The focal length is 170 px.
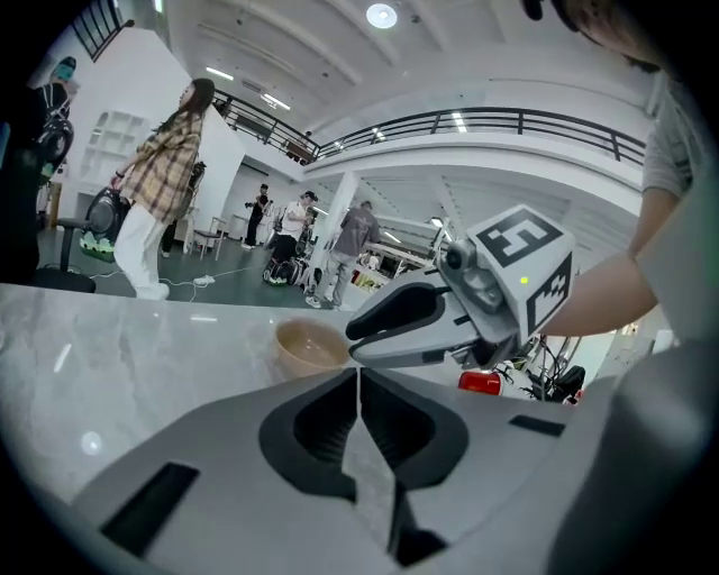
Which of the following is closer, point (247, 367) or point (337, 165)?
point (247, 367)

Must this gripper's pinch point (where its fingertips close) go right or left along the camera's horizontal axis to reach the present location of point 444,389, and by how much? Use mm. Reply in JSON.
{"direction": "right", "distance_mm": 33}

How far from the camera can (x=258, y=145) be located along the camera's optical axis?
3009 mm

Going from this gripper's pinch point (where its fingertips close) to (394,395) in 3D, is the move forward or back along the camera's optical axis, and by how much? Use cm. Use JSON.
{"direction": "back", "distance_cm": 4.1}

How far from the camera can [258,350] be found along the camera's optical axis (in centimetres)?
21.5

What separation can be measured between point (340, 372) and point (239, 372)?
0.157 m

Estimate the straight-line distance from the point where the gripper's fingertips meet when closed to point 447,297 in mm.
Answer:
84

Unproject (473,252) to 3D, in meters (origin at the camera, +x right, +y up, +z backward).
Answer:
(0.094, 0.027, -0.121)

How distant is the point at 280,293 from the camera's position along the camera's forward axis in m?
2.276

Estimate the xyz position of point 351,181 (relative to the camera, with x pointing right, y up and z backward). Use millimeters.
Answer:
(-133, 1921, -2825)

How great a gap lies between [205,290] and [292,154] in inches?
174.51

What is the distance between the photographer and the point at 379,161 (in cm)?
234.4

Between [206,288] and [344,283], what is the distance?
1703mm

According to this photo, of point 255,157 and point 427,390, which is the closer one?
point 427,390

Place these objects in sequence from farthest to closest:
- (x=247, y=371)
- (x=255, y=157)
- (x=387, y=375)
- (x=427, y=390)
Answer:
(x=255, y=157) → (x=247, y=371) → (x=387, y=375) → (x=427, y=390)

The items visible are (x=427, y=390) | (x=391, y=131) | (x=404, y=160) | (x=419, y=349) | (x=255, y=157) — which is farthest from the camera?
(x=255, y=157)

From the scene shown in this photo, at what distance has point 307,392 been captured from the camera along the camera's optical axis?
6.8 centimetres

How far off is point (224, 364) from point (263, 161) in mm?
4947

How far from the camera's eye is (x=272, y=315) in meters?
0.322

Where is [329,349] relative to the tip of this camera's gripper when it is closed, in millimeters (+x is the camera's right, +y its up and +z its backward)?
(-57, -58, -168)

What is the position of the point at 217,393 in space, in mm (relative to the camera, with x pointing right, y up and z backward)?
(-144, -111, -125)

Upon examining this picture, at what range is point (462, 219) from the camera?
3062 mm

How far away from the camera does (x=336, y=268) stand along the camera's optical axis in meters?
2.242

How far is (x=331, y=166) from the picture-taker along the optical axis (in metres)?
3.253

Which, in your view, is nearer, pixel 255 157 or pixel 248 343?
pixel 248 343

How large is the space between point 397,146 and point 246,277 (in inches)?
115.58

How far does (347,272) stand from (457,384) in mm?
2027
